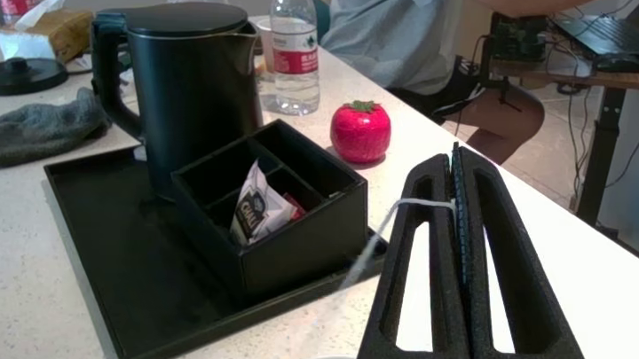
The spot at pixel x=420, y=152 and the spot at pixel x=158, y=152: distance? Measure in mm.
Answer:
317 mm
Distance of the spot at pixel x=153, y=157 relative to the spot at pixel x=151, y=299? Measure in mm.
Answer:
184 mm
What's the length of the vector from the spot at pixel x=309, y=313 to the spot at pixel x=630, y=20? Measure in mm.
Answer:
1428 mm
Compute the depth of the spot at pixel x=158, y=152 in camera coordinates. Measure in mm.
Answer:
634 mm
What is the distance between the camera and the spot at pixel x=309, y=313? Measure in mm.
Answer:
488 mm
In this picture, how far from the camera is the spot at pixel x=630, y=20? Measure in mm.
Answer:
1483 mm
